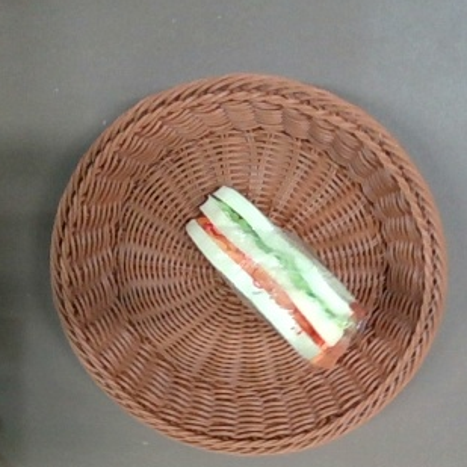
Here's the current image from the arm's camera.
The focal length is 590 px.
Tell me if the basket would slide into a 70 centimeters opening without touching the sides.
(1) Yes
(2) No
1
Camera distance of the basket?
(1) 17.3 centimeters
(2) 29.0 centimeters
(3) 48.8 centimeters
3
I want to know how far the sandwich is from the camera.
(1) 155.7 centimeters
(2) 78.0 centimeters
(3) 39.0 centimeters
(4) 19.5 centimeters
3
